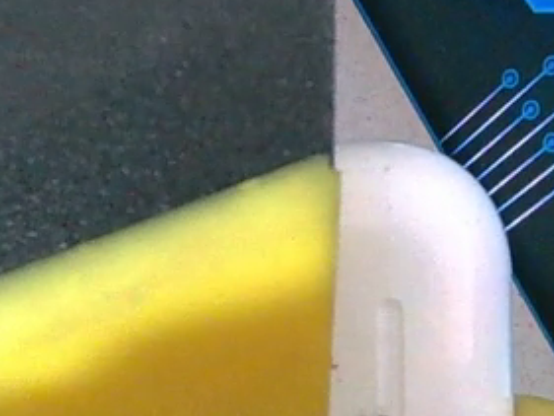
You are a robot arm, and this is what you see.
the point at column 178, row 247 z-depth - 6 cm.
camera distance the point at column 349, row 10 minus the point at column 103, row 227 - 73 cm.
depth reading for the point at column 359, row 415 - 8 cm.
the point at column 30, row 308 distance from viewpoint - 6 cm.
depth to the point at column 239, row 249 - 6 cm.
